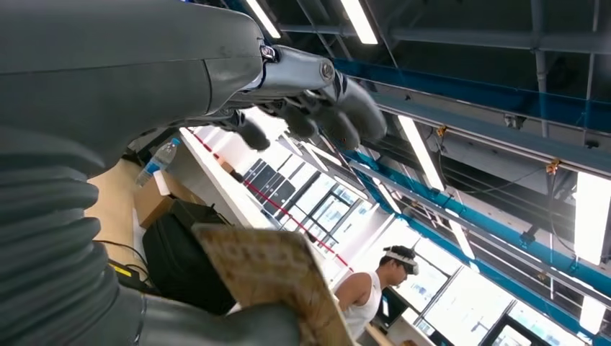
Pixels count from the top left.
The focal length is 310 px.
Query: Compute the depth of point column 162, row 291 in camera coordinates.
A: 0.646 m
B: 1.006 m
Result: A
